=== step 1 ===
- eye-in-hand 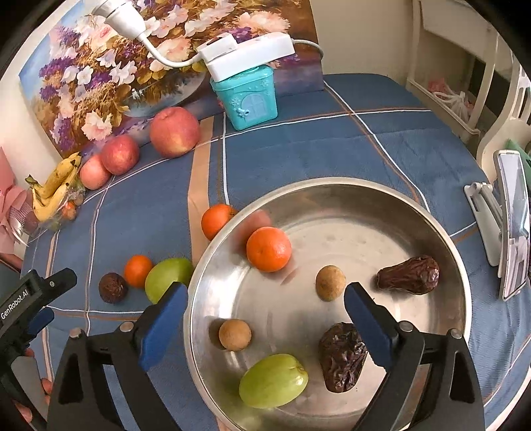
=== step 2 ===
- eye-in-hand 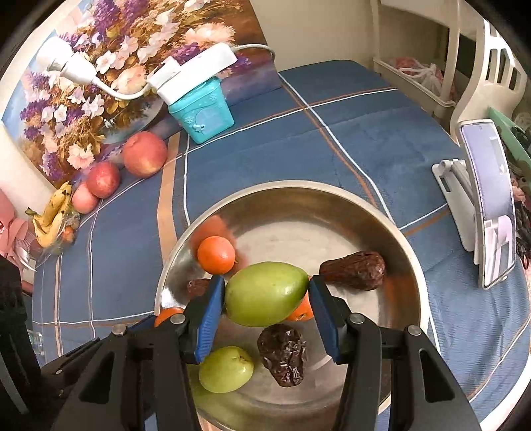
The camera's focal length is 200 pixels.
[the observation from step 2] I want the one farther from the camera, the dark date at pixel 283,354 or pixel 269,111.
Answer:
pixel 269,111
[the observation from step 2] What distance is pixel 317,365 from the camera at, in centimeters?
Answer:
approximately 13.9 centimeters
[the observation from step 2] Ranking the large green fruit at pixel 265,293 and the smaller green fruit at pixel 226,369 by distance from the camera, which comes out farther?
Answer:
the smaller green fruit
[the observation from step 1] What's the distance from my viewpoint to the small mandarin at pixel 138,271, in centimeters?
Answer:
approximately 17.2 centimeters
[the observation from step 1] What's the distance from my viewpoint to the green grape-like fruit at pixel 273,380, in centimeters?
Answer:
approximately 10.5 centimeters
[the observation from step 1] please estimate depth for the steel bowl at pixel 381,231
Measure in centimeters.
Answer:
approximately 16.4 centimeters
